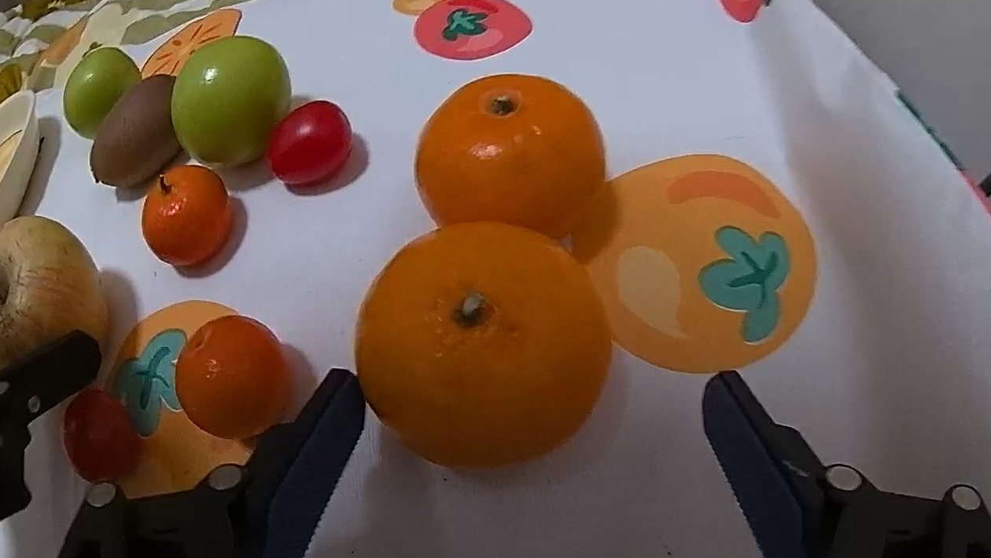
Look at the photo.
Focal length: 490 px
grip width for the orange near 482,346 ... 5.8 cm
distance from the kiwi near 136,140 to the orange near 482,346 ... 19.6 cm
greater camera distance (the orange near 482,346, the red cherry tomato near 312,143) ... the red cherry tomato
depth of the kiwi ... 16.3 cm
